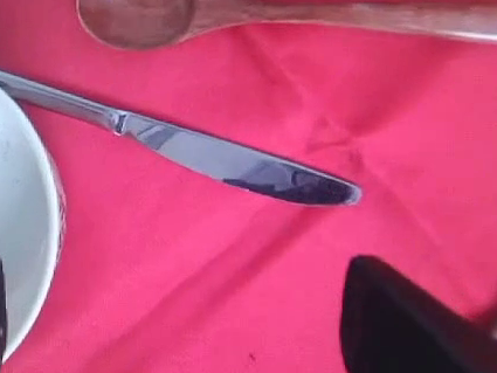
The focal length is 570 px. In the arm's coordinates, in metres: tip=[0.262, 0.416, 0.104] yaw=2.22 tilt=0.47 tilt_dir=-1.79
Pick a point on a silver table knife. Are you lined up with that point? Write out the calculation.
Silver table knife: at (233, 164)
Going straight down, the gripper lands at: (255, 215)
Gap right in the image ≈ -0.010 m
Gap up in the image ≈ 0.020 m
Image right, in the arm's axes = (cos(yaw), sin(yaw)) = (cos(2.22), sin(2.22)) = (-0.605, 0.797)
Image up, in the arm's axes = (-sin(yaw), cos(yaw)) = (-0.797, -0.605)
Move = gap right × image right + gap up × image up = -0.010 × (-0.605, 0.797) + 0.020 × (-0.797, -0.605) = (-0.010, -0.020) m
New position = tip + move = (0.262, 0.416) + (-0.010, -0.020) = (0.252, 0.396) m
Length of the move = √((-0.010)² + (-0.020)²) = 0.022 m
Lined up (within 0.02 m)? 0.022 ≥ 0.02, so no
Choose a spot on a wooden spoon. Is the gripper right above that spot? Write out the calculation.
Wooden spoon: at (139, 4)
Going straight down, the gripper lands at: (255, 215)
Gap right in the image ≈ -0.053 m
Gap up in the image ≈ 0.088 m
Image right, in the arm's axes = (cos(yaw), sin(yaw)) = (cos(2.22), sin(2.22)) = (-0.605, 0.797)
Image up, in the arm's axes = (-sin(yaw), cos(yaw)) = (-0.797, -0.605)
Move = gap right × image right + gap up × image up = -0.053 × (-0.605, 0.797) + 0.088 × (-0.797, -0.605) = (-0.038, -0.095) m
New position = tip + move = (0.262, 0.416) + (-0.038, -0.095) = (0.224, 0.321) m
Length of the move = √((-0.038)² + (-0.095)²) = 0.102 m
Lined up (within 0.02 m)? 0.102 ≥ 0.02, so no
